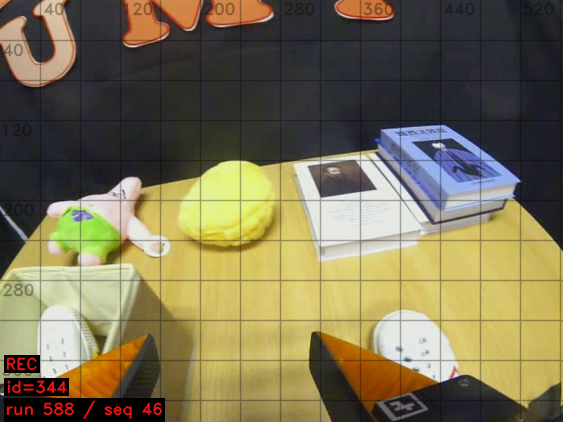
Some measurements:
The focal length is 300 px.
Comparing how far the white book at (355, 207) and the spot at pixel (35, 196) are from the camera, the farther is the spot at pixel (35, 196).
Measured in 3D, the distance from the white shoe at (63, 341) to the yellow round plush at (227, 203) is 311 millimeters.
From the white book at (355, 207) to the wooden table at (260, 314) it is 254 millimeters.
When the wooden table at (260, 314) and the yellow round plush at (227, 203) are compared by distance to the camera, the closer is the wooden table.
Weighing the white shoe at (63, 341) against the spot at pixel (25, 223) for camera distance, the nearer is the white shoe at (63, 341).
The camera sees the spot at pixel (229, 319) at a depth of 364 millimeters.
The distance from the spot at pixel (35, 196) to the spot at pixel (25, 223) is 179 millimeters.
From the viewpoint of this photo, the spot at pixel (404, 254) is 440 millimeters away.
